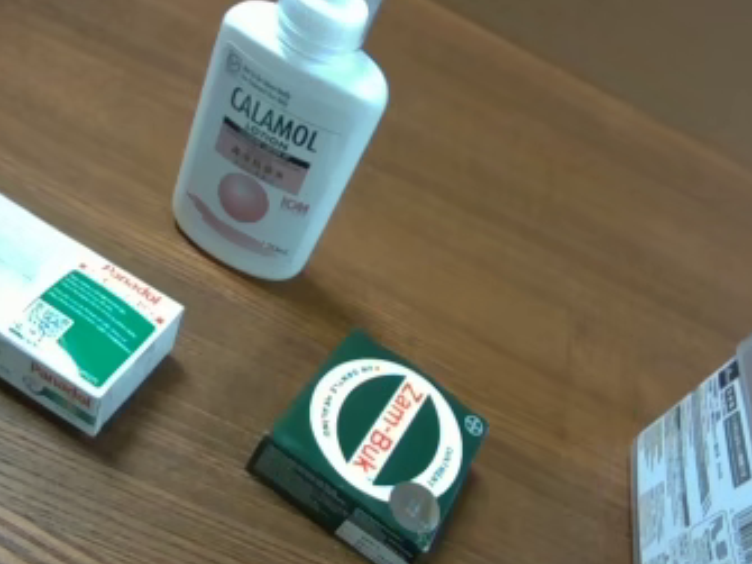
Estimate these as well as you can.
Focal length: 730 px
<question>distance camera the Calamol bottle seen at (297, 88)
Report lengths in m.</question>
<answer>0.239</answer>
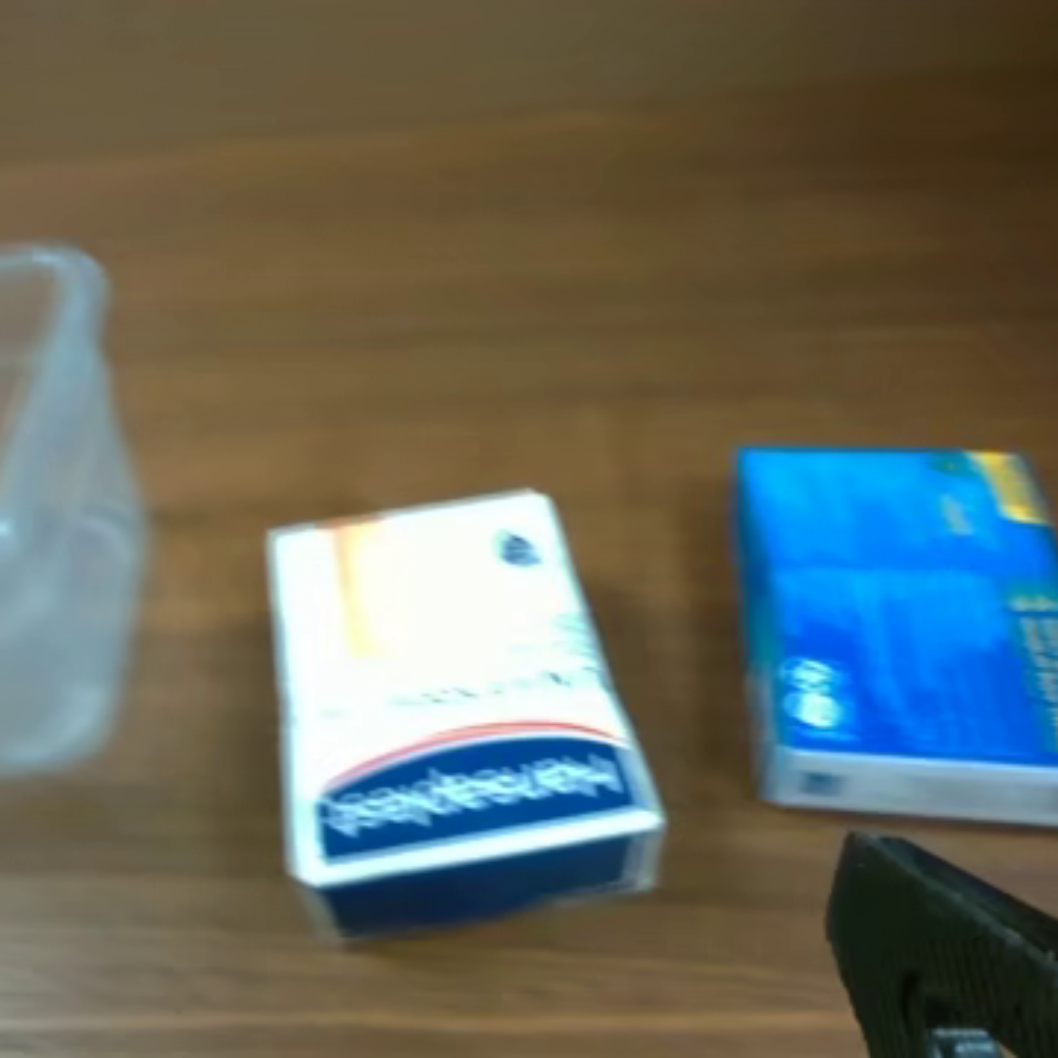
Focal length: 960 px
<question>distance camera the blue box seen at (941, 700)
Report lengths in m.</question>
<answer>0.226</answer>
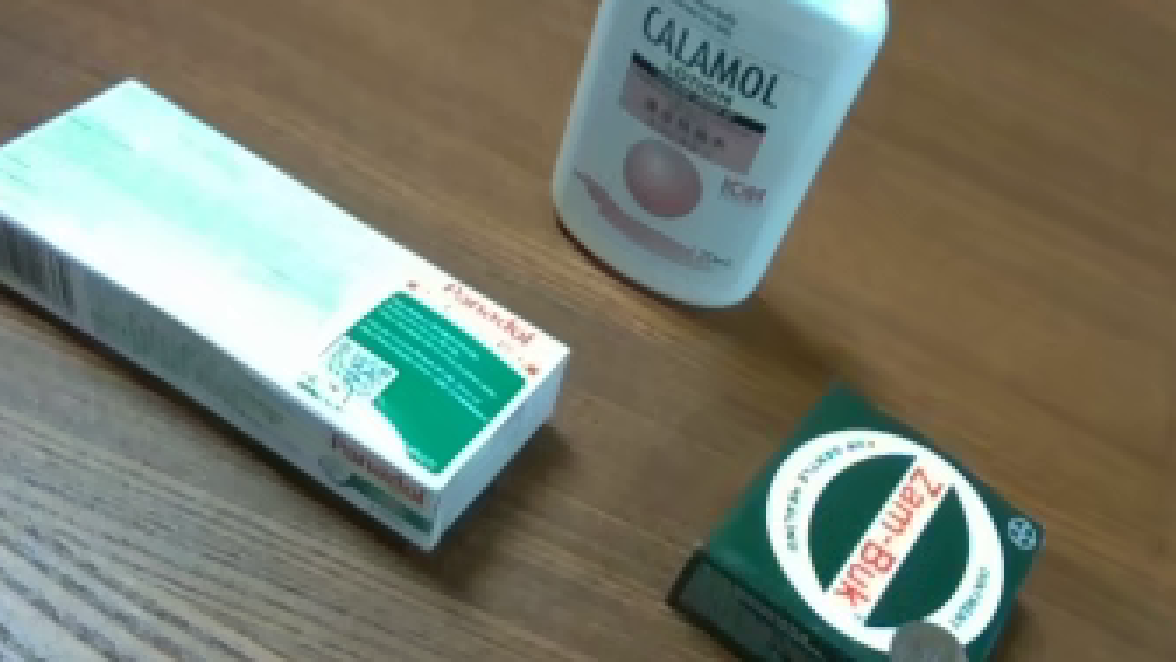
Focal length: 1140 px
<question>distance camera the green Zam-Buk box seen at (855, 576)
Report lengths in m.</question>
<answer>0.240</answer>
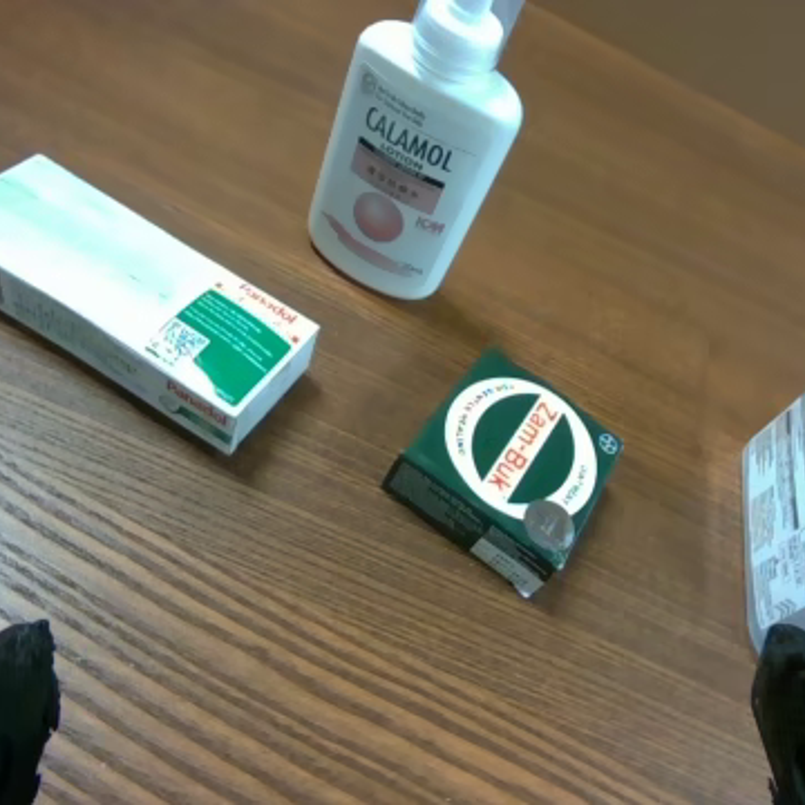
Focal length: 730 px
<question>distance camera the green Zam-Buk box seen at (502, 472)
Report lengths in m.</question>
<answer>0.240</answer>
